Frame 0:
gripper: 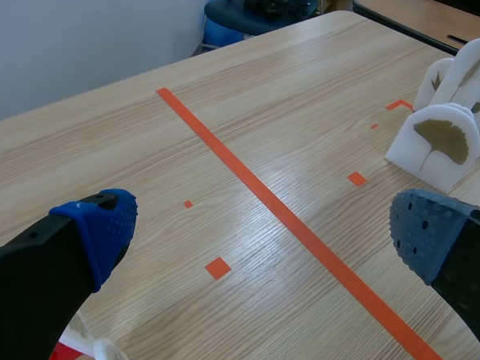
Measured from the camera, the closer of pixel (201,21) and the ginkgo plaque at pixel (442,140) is the ginkgo plaque at pixel (442,140).
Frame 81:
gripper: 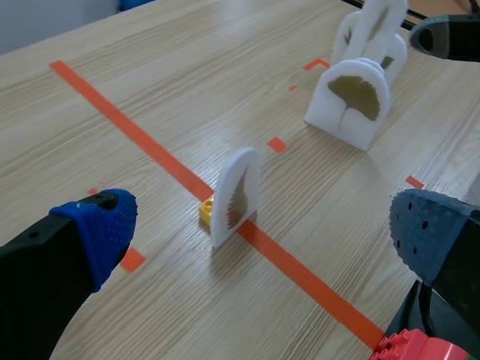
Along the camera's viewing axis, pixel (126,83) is 44.6 cm out.
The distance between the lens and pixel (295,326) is 26.7 cm.
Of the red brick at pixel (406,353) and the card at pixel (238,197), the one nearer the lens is the red brick.
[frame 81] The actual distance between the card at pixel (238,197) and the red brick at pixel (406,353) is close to 17.4 cm.
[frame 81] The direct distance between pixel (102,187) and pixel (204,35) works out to 33.5 cm.
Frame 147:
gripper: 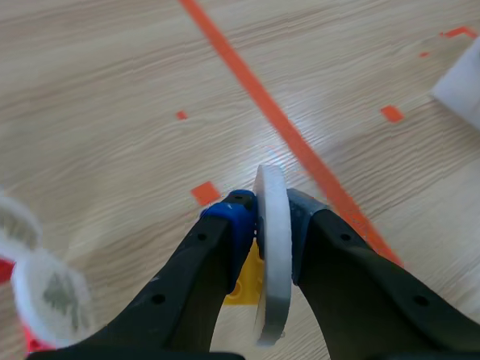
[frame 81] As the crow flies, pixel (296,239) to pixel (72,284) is 26.0 cm.
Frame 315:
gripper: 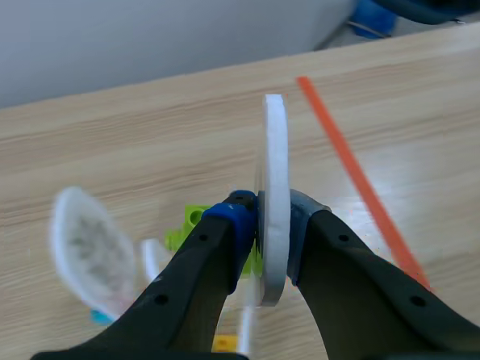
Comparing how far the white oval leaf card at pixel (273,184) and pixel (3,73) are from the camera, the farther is pixel (3,73).
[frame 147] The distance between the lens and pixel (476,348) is 6.5 cm.
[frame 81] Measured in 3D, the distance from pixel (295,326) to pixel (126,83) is 37.8 cm.
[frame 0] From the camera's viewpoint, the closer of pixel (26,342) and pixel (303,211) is pixel (26,342).
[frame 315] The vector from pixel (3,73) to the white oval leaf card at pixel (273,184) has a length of 94.6 cm.
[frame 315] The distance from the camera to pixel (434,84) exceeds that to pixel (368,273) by 41.0 cm.
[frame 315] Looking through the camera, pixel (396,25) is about 173.2 cm away.
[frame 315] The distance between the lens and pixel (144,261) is 34.1 cm.
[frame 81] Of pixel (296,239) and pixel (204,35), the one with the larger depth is pixel (204,35).
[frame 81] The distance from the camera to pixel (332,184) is 36.6 cm.
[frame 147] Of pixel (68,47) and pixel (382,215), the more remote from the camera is pixel (68,47).
